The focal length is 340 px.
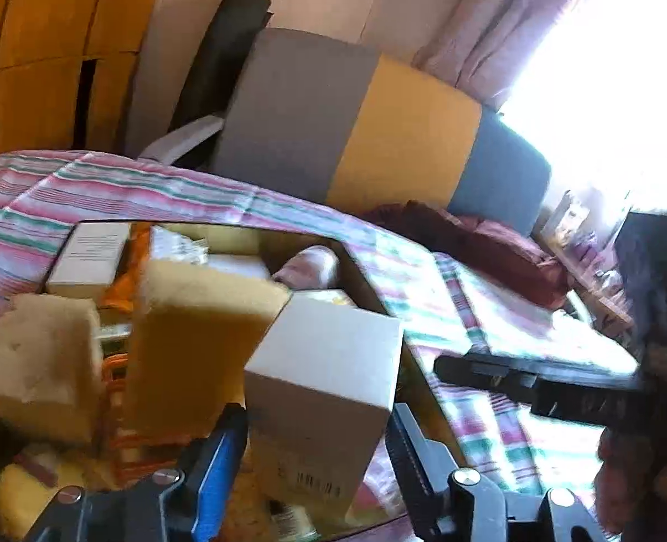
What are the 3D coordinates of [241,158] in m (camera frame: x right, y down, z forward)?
(-0.277, -0.354, 0.984)

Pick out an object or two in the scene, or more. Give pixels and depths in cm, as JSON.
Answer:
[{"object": "dark bar", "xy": [583, 392], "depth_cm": 10.0}, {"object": "maroon garment", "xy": [461, 242], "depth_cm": 66.4}, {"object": "white box", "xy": [322, 392], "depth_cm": 9.3}]

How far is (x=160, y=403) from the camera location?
12.8cm

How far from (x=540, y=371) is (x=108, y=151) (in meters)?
1.405

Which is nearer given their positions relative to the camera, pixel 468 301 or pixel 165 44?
pixel 468 301

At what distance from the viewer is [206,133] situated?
2.743ft

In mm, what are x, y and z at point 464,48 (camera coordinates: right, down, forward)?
(463, -801, 955)

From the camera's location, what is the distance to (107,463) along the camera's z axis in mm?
125

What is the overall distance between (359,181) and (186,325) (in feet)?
3.157

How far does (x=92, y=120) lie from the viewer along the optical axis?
848mm

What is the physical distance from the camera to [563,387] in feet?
0.349

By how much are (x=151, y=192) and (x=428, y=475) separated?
1.551 feet

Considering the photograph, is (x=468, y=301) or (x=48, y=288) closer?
(x=48, y=288)

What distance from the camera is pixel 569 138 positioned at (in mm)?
1229

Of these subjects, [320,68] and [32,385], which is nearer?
[32,385]

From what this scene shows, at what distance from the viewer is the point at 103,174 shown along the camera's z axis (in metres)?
0.422

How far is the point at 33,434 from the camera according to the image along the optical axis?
10.3 cm

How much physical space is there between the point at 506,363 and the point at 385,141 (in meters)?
0.950
